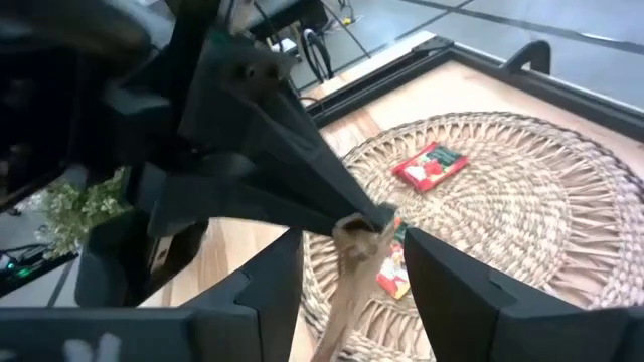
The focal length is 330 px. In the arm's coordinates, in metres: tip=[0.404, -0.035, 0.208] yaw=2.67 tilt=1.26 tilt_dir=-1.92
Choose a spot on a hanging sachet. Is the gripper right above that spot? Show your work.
Hanging sachet: pixel (393, 274)
Going straight down, the gripper lands at: (357, 249)
Gap right in the picture ≈ -0.009 m, ignoring height (the point only appears right of the landing spot because of the viewpoint)
Gap up in the picture ≈ 0.126 m, ignoring height (the point only appears below the landing spot because of the viewpoint)
Picture right, in the arm's axes = (cos(yaw), sin(yaw)) = (cos(2.67), sin(2.67)) = (-0.891, 0.454)
Picture up, in the arm's axes = (-sin(yaw), cos(yaw)) = (-0.454, -0.891)
Move = gap right × picture right + gap up × picture up = -0.009 × (-0.891, 0.454) + 0.126 × (-0.454, -0.891) = (-0.049, -0.116) m
New position = tip + move = (0.404, -0.035) + (-0.049, -0.116) = (0.355, -0.151) m
Distance to move = √((-0.049)² + (-0.116)²) = 0.126 m
Lined up (within 0.02 m)? 0.126 ≥ 0.02, so no
